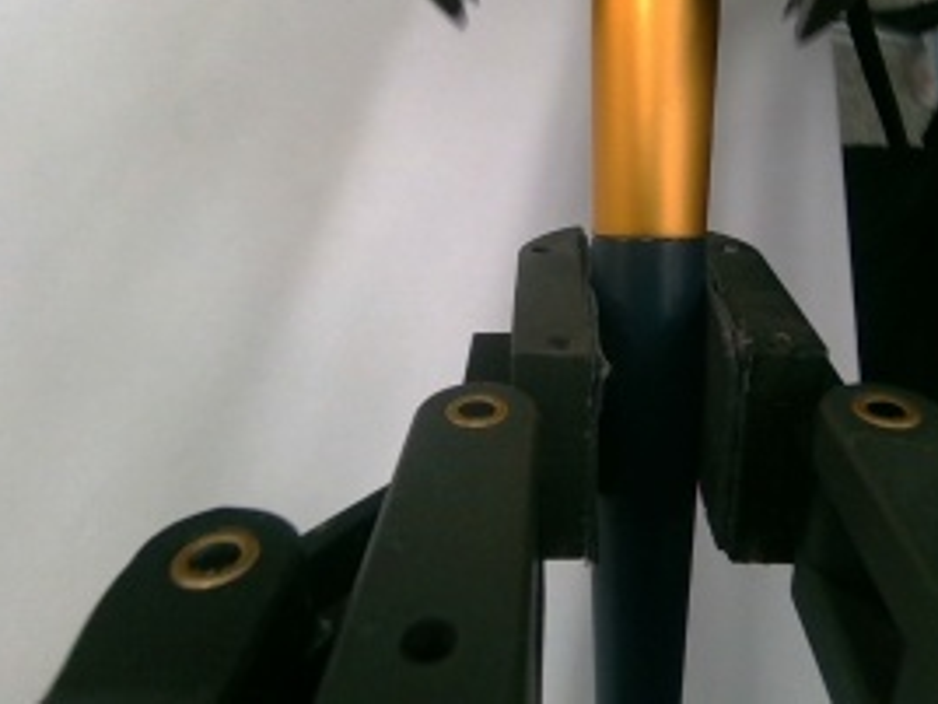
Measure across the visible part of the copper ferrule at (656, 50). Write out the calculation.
Physical span ~ 1.4 cm
Opposite edges: (593, 50), (715, 50)
Apparent span = 715 - 593 = 122 px
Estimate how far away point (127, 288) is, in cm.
19.0
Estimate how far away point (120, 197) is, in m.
0.202
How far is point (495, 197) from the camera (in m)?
0.222
